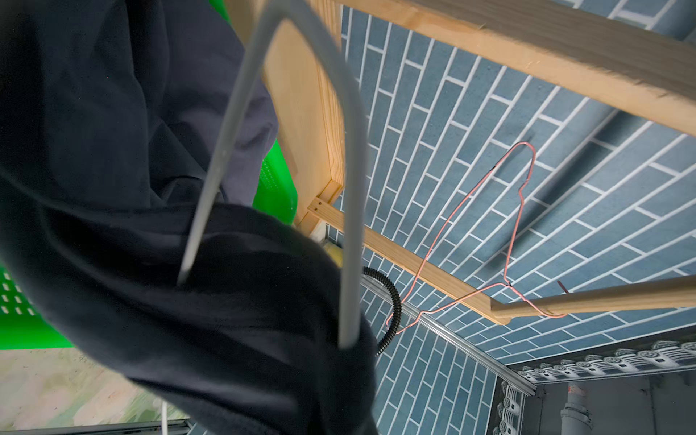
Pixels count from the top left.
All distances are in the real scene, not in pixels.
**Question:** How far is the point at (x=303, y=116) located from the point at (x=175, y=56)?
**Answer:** ~321 mm

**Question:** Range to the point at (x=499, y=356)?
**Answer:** ~902 mm

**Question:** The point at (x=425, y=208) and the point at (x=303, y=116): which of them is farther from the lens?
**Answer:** the point at (x=425, y=208)

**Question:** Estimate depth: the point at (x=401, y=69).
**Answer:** ~467 mm

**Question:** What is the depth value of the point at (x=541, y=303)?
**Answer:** ~427 mm

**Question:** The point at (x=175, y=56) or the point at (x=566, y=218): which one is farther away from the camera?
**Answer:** the point at (x=566, y=218)

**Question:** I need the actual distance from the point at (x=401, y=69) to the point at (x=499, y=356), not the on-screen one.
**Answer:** ~967 mm

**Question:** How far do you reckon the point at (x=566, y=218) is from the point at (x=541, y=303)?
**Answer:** ~172 mm

